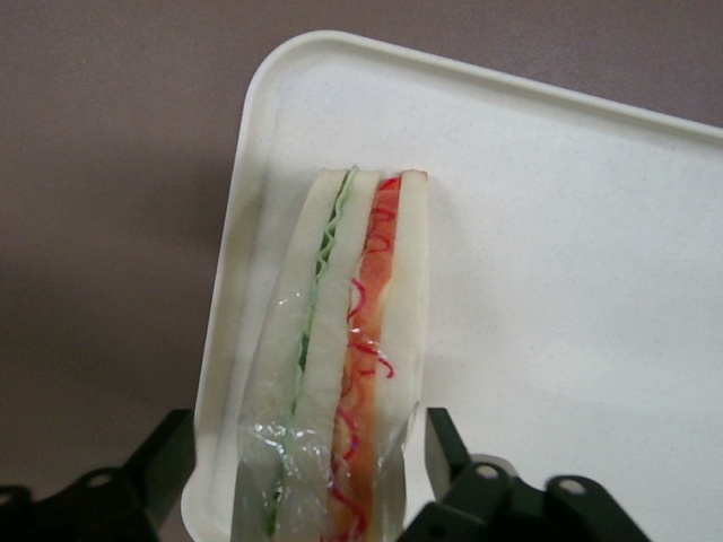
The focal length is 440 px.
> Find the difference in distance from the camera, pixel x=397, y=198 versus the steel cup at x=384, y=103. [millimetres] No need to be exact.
not found
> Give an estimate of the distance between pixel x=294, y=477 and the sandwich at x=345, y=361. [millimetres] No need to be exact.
about 35 millimetres
